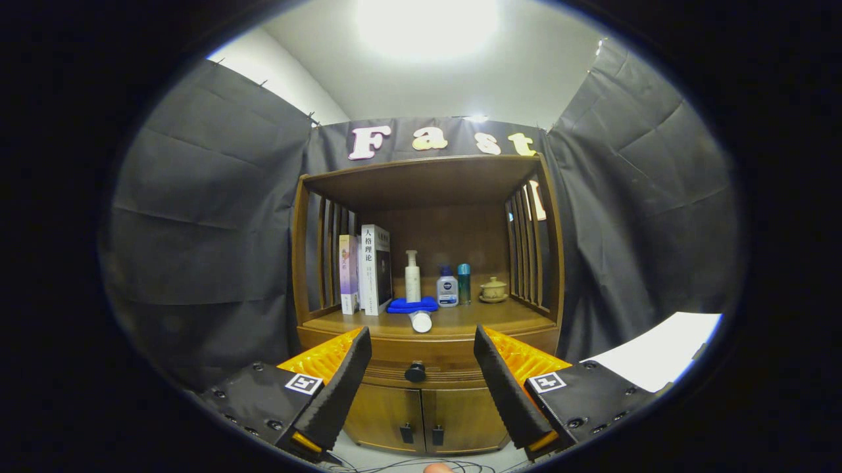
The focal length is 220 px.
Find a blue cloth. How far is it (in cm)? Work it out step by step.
Position in the image: (398, 307)
Edge pixels: (388, 306), (436, 303)
Span in pixels = √((436 − 388)² + (306 − 303)²) = 48 px
Physical span ≈ 12.9 cm
Distance from the camera = focal length × physical span / span in pixels = 220 × 12.9 / 48 = 59.1 cm
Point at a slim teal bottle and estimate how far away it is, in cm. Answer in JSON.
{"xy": [463, 270], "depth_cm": 61.4}
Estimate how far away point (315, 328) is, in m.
0.39
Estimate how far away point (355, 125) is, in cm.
132.3
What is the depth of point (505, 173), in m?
0.47
